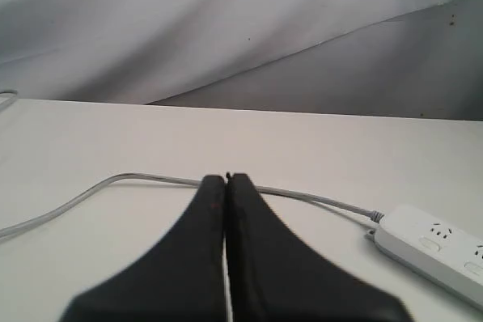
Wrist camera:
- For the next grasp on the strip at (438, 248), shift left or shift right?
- The strip at (438, 248) lies to the gripper's right.
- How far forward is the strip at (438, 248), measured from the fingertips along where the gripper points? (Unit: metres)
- Projected onto the approach axis, the distance from the fingertips to the strip at (438, 248) comes to 0.209 metres.
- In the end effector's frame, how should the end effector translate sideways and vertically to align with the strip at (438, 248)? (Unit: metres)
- To line the gripper up with the strip at (438, 248) in its own frame, it should move 0.202 metres to the right and 0.181 metres down.
